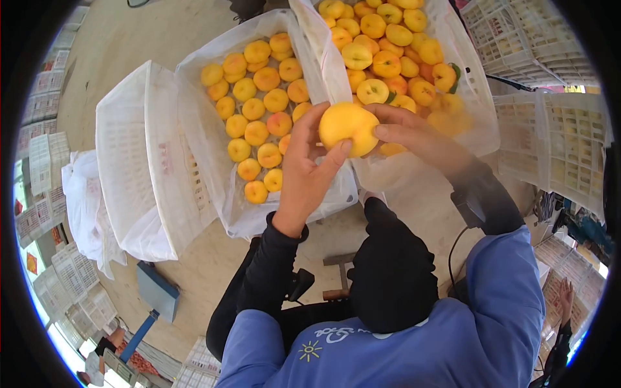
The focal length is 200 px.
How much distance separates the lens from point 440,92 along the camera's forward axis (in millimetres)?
425

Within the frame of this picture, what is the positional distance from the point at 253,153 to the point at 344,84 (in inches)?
14.71

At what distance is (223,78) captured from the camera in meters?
0.470

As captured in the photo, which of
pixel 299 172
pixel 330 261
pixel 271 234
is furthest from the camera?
pixel 330 261

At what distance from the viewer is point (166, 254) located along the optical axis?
15.04 inches

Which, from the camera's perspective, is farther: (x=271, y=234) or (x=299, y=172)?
(x=271, y=234)

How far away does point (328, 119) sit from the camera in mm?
219

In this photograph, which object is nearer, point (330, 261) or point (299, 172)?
point (299, 172)

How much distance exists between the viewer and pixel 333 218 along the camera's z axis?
67.8cm

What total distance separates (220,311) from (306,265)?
0.422 m

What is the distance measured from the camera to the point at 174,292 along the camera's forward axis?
75.4cm

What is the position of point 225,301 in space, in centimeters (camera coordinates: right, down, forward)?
(-19.6, 23.8, 35.0)

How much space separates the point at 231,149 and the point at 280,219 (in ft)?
1.293

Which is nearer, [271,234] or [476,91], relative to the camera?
[271,234]

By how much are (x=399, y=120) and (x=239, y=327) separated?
1.180ft

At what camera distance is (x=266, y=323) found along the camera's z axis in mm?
240

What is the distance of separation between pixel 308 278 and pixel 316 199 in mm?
167

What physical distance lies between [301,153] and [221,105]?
0.444 m

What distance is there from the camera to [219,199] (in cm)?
47.9

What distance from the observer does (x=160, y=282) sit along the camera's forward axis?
0.742 metres

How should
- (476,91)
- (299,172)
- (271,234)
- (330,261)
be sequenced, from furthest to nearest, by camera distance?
(330,261) → (476,91) → (271,234) → (299,172)

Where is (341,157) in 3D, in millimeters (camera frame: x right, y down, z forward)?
(29, -40, 224)

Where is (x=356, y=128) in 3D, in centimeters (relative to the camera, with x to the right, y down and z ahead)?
(4.6, -7.3, 21.8)
